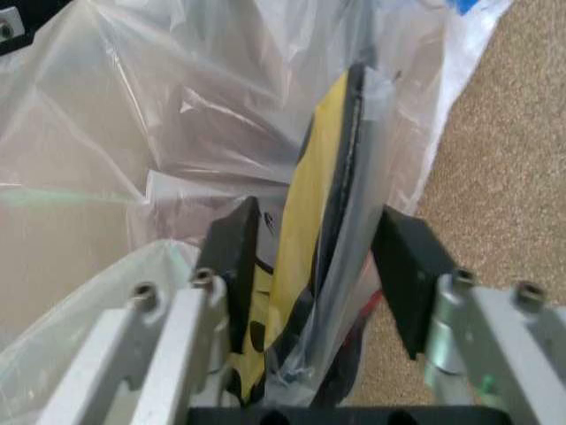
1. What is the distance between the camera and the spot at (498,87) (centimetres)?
29.0 cm.
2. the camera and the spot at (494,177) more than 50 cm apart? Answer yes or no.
No.
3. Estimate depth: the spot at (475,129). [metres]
0.293 m.
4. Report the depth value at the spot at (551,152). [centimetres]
26.5 cm.
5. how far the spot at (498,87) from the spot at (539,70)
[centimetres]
3.4 cm.
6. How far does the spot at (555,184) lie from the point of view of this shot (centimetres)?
26.0 cm.
